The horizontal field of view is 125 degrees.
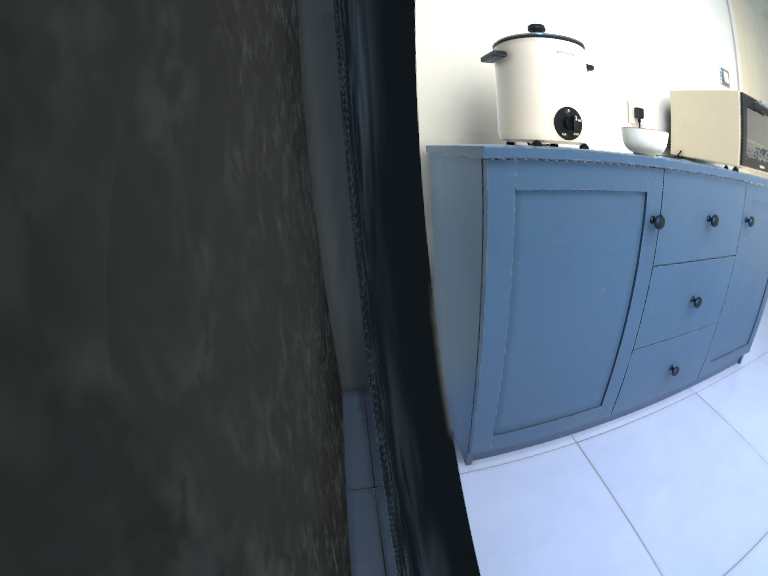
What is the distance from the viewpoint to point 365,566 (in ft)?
2.02

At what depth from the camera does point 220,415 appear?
0.642 feet

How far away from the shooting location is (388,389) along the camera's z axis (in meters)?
0.07

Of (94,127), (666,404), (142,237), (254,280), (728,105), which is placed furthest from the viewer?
(666,404)

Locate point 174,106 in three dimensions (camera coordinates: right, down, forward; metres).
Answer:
(-0.120, -0.104, 0.160)

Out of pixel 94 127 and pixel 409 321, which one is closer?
pixel 409 321

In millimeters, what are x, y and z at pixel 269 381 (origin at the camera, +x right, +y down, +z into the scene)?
(-111, 91, 322)

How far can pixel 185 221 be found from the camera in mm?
179

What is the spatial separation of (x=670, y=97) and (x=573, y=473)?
1.30m

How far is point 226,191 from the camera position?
0.25 meters

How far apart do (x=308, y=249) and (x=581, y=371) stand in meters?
0.72

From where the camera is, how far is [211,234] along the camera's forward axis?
0.719 ft

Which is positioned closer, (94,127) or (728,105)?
(94,127)

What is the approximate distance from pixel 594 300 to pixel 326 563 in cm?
73.0

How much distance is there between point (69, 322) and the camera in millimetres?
82

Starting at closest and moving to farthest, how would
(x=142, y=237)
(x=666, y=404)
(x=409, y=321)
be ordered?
(x=409, y=321)
(x=142, y=237)
(x=666, y=404)

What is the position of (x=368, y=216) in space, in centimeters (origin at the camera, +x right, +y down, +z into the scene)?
(-0.3, -1.6, 7.8)

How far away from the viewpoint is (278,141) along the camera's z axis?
0.48 metres

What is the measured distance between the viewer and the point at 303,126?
81.5cm

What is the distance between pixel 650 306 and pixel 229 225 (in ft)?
3.04

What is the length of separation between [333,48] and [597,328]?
98.1 cm

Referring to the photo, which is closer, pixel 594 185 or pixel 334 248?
pixel 594 185

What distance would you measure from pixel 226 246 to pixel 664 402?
137.4 cm
